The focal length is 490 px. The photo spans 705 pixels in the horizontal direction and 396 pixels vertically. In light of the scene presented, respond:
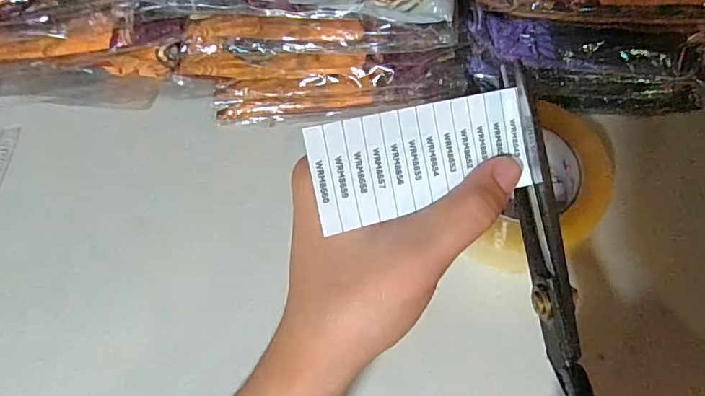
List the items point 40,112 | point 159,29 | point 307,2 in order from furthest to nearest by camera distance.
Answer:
point 40,112
point 159,29
point 307,2

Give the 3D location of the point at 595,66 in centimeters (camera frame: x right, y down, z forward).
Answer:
(17.4, -9.4, 32.3)

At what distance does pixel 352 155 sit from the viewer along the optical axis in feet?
0.650

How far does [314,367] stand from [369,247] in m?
0.053

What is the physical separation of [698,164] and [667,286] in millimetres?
105

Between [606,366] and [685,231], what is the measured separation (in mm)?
117

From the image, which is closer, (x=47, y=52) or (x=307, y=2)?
(x=307, y=2)

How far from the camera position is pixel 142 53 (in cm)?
40.1

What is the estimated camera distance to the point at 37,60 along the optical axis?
0.406 metres

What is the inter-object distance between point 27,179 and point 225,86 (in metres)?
0.189

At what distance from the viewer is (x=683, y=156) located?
352mm

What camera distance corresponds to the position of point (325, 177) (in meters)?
0.197

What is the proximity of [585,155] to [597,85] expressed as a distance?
57mm

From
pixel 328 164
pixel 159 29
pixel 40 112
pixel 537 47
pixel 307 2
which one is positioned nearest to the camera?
pixel 328 164

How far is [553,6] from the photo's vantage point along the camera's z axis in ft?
0.999

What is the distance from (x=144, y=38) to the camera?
15.12 inches

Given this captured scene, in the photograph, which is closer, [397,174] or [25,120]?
[397,174]

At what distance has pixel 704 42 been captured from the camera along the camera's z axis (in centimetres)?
30.3

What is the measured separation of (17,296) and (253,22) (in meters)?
0.260

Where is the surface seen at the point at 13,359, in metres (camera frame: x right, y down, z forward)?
(-0.223, 0.106, 0.383)

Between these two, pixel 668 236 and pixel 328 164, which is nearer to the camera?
pixel 328 164

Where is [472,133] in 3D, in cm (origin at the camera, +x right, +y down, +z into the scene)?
(5.3, -2.8, 20.7)

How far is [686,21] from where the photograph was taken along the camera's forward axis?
29.7 centimetres
